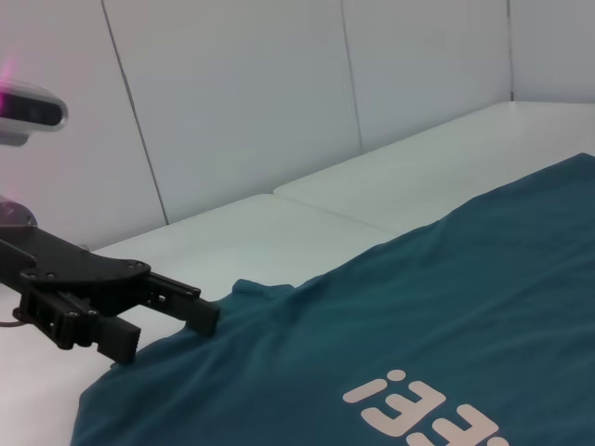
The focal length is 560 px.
pixel (178, 262) distance from lens = 71.9 cm.
pixel (459, 17) vs pixel (332, 305) closest = Pixel (332, 305).
pixel (312, 130) camera depth = 100.7 cm.
pixel (442, 264) vs pixel (187, 163) nearer camera = Pixel (442, 264).
d(pixel (332, 305), pixel (312, 130)) = 53.9 cm.
camera depth of pixel (226, 368) = 45.7 cm.
